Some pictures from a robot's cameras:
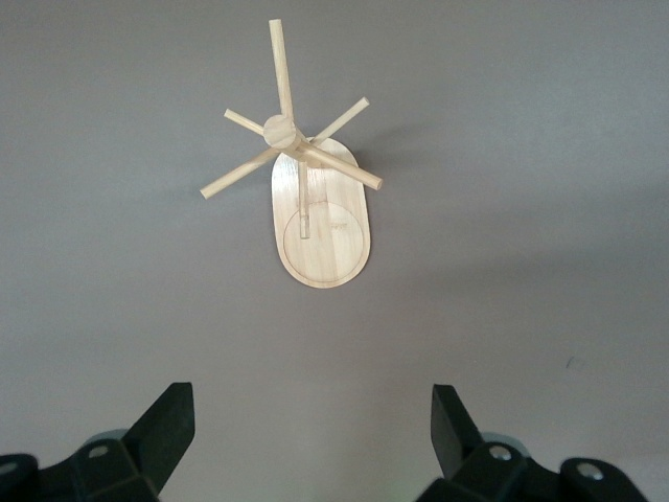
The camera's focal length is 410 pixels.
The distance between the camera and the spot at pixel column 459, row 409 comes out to 13 centimetres.
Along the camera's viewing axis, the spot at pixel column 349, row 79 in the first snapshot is 57 centimetres out.
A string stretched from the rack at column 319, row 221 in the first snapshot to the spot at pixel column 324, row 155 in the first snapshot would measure 27 centimetres.
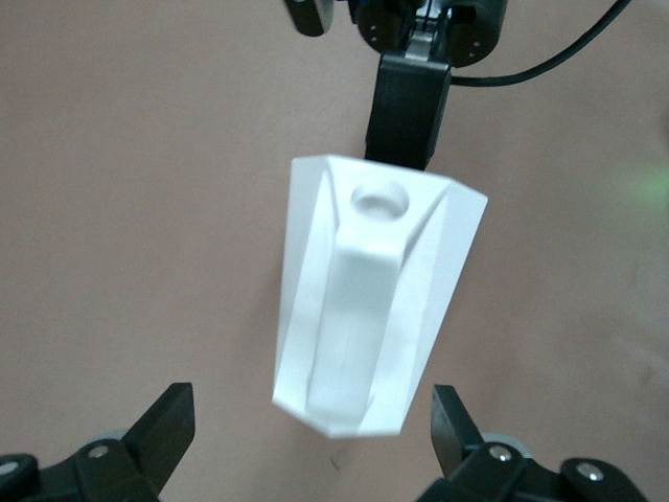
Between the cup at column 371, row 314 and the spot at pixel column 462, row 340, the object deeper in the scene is the spot at pixel column 462, row 340.
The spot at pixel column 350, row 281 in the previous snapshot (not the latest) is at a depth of 61 centimetres.
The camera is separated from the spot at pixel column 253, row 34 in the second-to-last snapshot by 56 centimetres.
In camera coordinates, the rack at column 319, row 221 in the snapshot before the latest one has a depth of 59 centimetres.
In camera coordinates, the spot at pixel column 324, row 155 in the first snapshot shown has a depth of 32 centimetres.
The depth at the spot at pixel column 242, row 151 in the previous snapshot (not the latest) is 59 centimetres.
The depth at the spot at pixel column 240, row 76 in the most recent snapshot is 54 centimetres.
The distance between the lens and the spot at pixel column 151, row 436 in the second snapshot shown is 12 centimetres.
